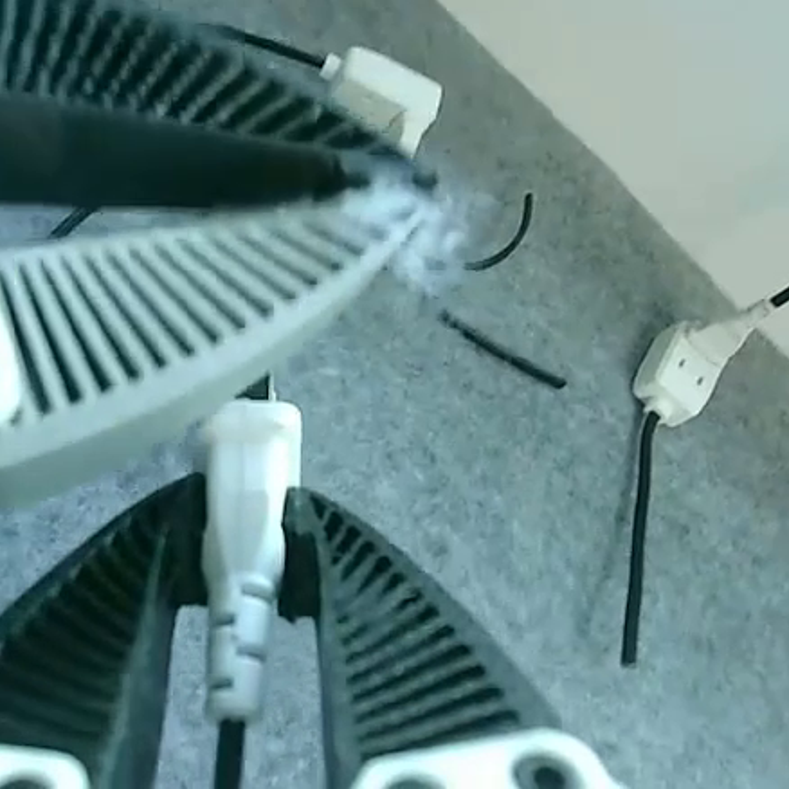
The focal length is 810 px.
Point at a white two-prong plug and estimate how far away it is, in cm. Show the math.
Location: (242, 474)
Opposite edges: (248, 720), (252, 403)
Size in pixels = sqrt((252 - 248)^2 + (720 - 403)^2) = 317 px
True size: about 4.3 cm
Distance = focal length * true size / size in pixels = 810 * 4.3 / 317 = 11.0 cm
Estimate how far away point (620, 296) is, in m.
0.456
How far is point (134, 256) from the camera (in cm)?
9.4
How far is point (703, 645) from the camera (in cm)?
35.7
